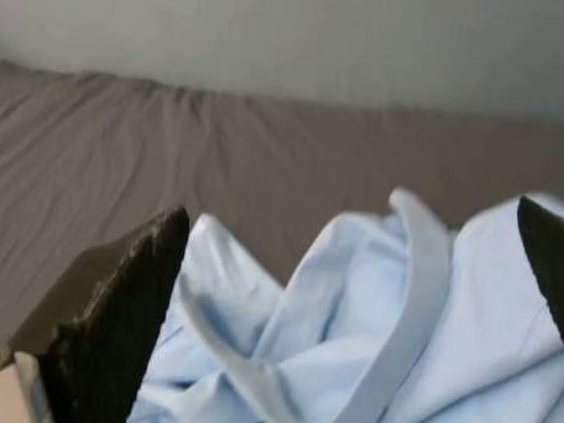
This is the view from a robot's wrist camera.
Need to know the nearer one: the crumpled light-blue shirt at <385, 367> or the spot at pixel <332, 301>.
The crumpled light-blue shirt at <385, 367>, it seems.
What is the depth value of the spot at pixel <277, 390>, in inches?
The spot at pixel <277, 390> sits about 13.2 in away.
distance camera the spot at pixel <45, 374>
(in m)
It's 0.075 m away.
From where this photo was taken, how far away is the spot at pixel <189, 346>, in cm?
36.8 cm from the camera.
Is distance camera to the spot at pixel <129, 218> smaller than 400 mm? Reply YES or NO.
NO.
